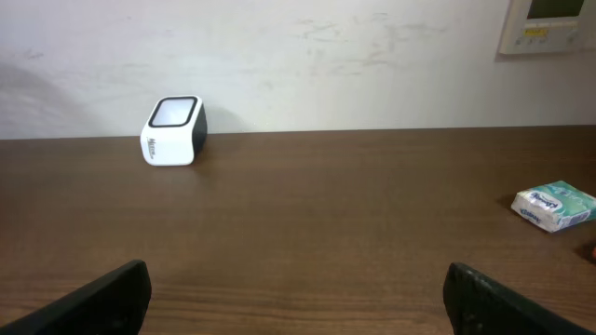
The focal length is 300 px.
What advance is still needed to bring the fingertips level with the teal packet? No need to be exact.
223 mm
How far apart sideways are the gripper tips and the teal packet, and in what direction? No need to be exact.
294 mm to the right
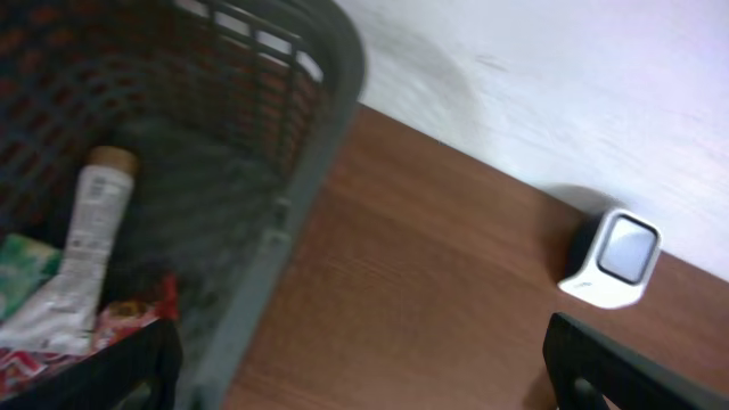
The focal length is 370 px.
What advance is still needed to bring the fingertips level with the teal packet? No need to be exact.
219 mm
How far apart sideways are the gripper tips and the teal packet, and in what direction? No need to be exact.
320 mm to the left
